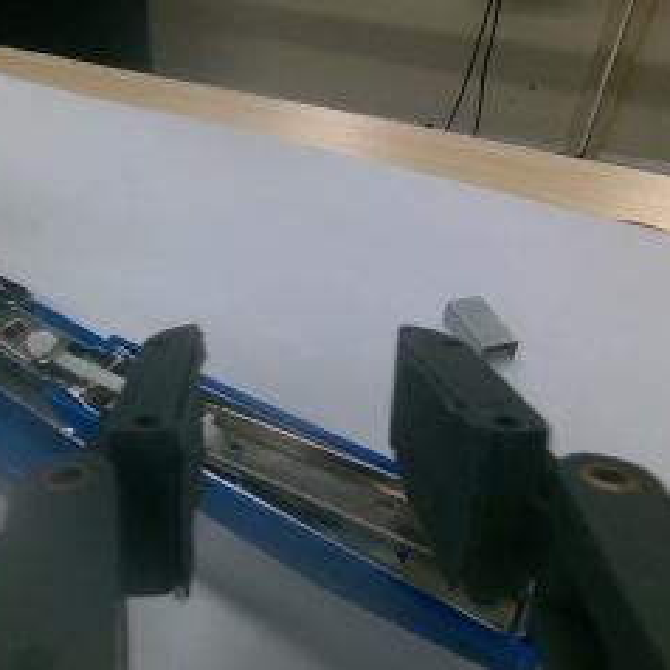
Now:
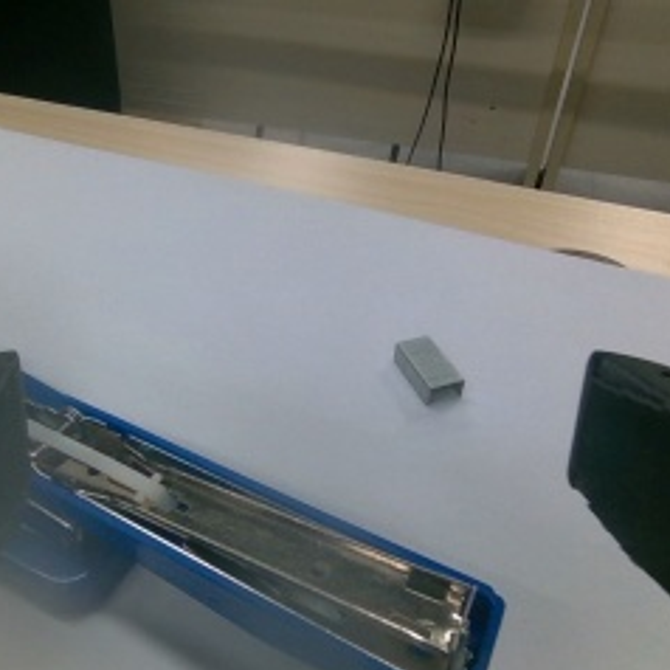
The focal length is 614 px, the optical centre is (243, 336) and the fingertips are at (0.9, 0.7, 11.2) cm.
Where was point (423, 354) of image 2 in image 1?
[475, 314]
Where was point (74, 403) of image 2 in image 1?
[121, 342]
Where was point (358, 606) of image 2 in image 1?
[422, 547]
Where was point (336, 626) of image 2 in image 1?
[399, 568]
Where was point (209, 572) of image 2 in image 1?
[266, 511]
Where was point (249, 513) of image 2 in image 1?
[305, 454]
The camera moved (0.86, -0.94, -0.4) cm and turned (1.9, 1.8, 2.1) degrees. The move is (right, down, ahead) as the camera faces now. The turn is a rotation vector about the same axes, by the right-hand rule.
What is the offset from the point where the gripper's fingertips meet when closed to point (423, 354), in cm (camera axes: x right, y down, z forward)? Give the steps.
Match in image 1: (475, 314)
Lens distortion: small
Without the rotation = (475, 314) rotated by (-1.9, -1.8, -2.1) degrees = (452, 326)
Parallax in x = 452 - 423 = 29 px
Pixels from centre = 452 - 243 = 209 px
Depth = (focal length * move right - pixels from centre * move ahead) / parallax = (614 * 0.86 - 209 * (-0.4)) / 29 = (528.04 - (-83.6)) / 29 = 611.64 / 29 = 21.1 cm
Right of the camera = (x - centre x) * depth / focal length = (423 - 243) * 21.1 / 614 = 6.2 cm
Down from the camera = (y - centre y) * depth / focal length = (354 - 336) * 21.1 / 614 = 0.6 cm
From the fingertips = (right, down, depth) - fingertips = (6.2, 0.6, 21.1) - (0.9, 0.7, 11.2) = (5.3, -0.1, 9.9) cm
Would closing now pinch that exact spot? no
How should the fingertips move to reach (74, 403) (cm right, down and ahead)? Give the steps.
Match in image 1: (121, 342)
Lens distortion: small
Without the rotation = (121, 342) rotated by (-1.9, -1.8, -2.1) degrees = (101, 367)
Parallax in y = 367 - 403 = -36 px
Pixels from centre = 367 - 336 = 31 px
Depth = (focal length * move down - pixels from centre * move ahead) / parallax = (614 * (-0.94) - 31 * (-0.4)) / (-36) = (-577.16 - (-12.4)) / (-36) = -564.76 / (-36) = 15.7 cm
Right of the camera = (x - centre x) * depth / focal length = (74 - 243) * 15.7 / 614 = -4.3 cm
Down from the camera = (y - centre y) * depth / focal length = (403 - 336) * 15.7 / 614 = 1.7 cm
From the fingertips = (right, down, depth) - fingertips = (-4.3, 1.7, 15.7) - (0.9, 0.7, 11.2) = (-5.2, 1.0, 4.5) cm
Would closing now pinch that exact spot? no
